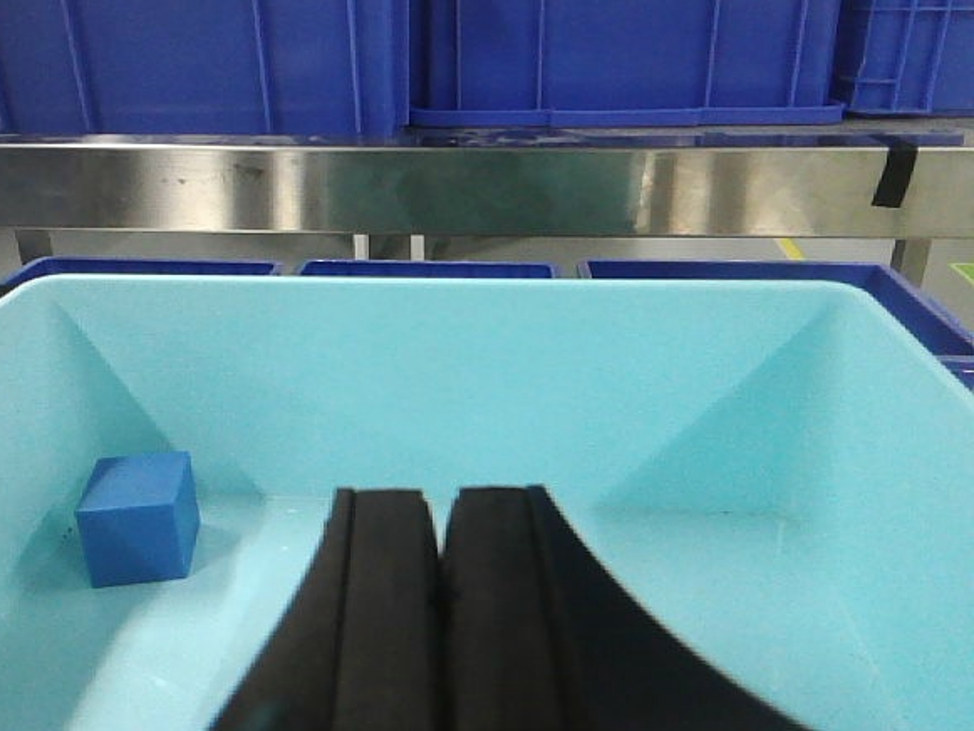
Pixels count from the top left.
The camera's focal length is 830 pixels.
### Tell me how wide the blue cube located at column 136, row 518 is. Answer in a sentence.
In reality, the blue cube located at column 136, row 518 is 4.6 cm wide.

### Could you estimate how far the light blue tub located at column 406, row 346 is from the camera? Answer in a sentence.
From the viewpoint of this photo, the light blue tub located at column 406, row 346 is 33.1 cm away.

